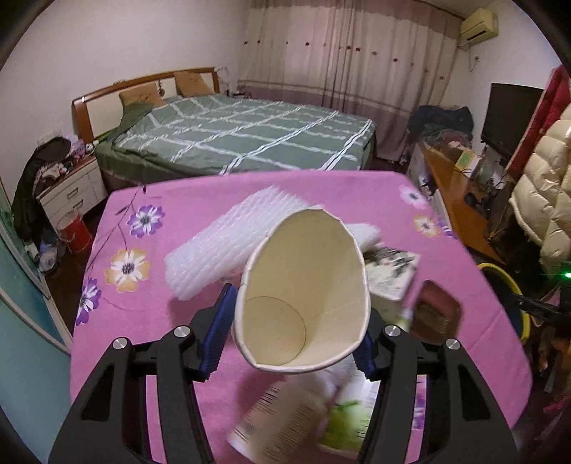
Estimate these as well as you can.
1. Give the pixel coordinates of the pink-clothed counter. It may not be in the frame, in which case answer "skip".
(360, 185)
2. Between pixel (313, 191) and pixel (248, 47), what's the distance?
11.0 feet
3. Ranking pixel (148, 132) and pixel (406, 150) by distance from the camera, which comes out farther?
Pixel (406, 150)
